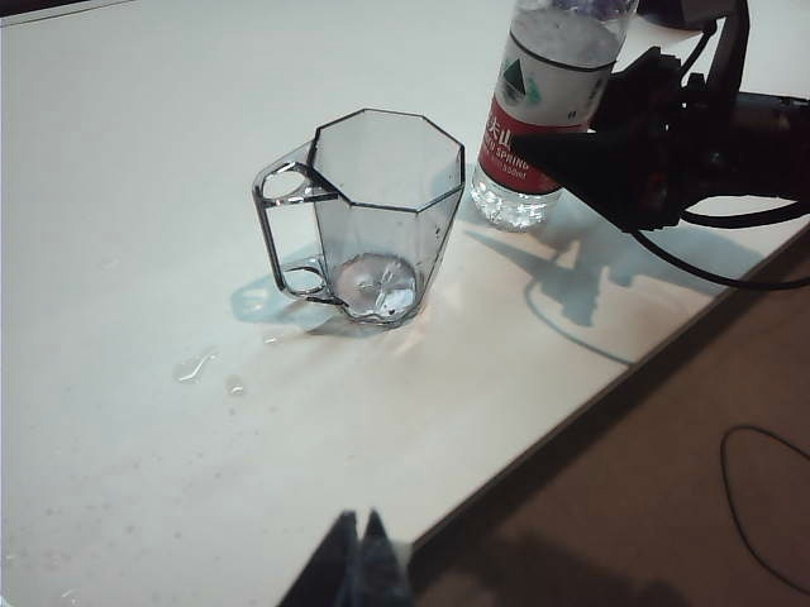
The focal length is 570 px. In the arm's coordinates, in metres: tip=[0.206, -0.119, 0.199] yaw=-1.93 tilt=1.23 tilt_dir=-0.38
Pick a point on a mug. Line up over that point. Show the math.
Mug: pixel (373, 209)
Going straight down, the gripper lands: below the picture
Gap right in the picture: about -0.007 m
Gap up in the picture: about 0.172 m
Picture right, in the arm's axes = (cos(yaw), sin(yaw)) = (cos(-1.93), sin(-1.93)) = (-0.352, -0.936)
Picture up, in the arm's axes = (-sin(yaw), cos(yaw)) = (0.936, -0.352)
Move = gap right * picture right + gap up * picture up = -0.007 * (-0.352, -0.936) + 0.172 * (0.936, -0.352) = (0.163, -0.054) m
New position = tip + move = (0.206, -0.119) + (0.163, -0.054) = (0.369, -0.173) m
Distance to move = sqrt(0.163^2 + (-0.054)^2) = 0.172 m
Lined up before the move (within 0.02 m)? 0.172 >= 0.02, so no
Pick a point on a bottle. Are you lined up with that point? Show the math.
Bottle: pixel (543, 101)
Going straight down, the gripper lands: below the picture
Gap right in the picture: about 0.083 m
Gap up in the picture: about 0.268 m
Picture right, in the arm's axes = (cos(yaw), sin(yaw)) = (cos(-1.93), sin(-1.93)) = (-0.352, -0.936)
Picture up, in the arm's axes = (-sin(yaw), cos(yaw)) = (0.936, -0.352)
Move = gap right * picture right + gap up * picture up = 0.083 * (-0.352, -0.936) + 0.268 * (0.936, -0.352) = (0.222, -0.172) m
New position = tip + move = (0.206, -0.119) + (0.222, -0.172) = (0.428, -0.291) m
Distance to move = sqrt(0.222^2 + (-0.172)^2) = 0.281 m
Lined up (within 0.02 m)? 0.281 >= 0.02, so no
